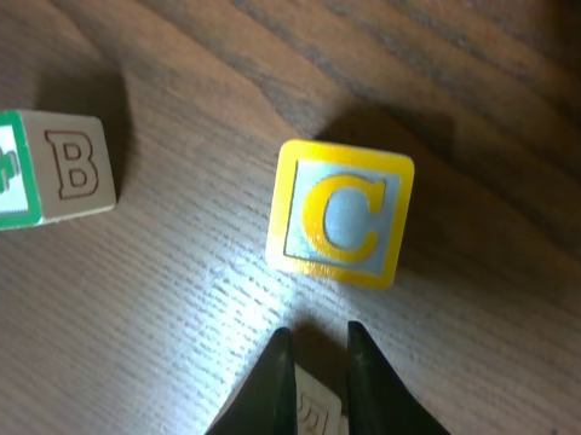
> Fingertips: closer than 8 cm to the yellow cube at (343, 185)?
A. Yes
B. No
A
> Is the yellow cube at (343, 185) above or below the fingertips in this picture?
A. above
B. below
A
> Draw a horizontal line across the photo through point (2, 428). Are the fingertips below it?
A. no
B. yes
A
